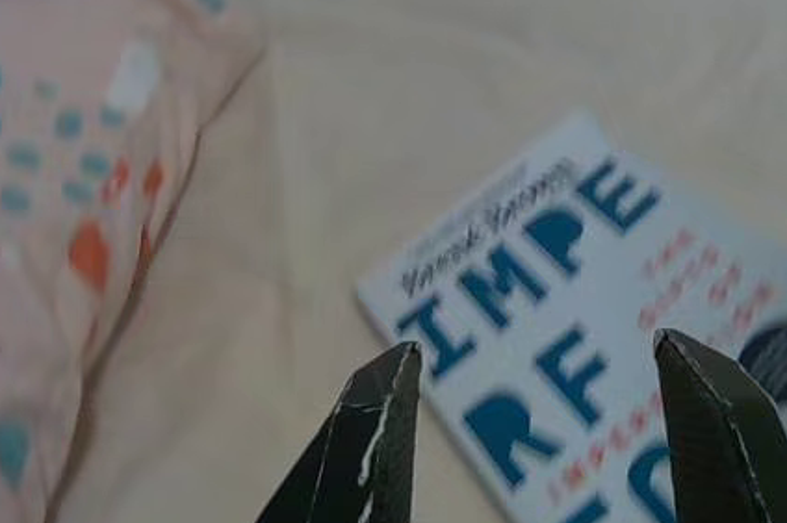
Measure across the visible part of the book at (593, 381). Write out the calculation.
True span ~ 14.0 cm
Endpoints: (477, 476), (770, 240)
Span in the image = sqrt((770 - 477)**2 + (476 - 240)**2) = 376 px
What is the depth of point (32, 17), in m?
0.374
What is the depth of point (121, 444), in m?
0.319
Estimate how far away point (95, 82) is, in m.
0.365
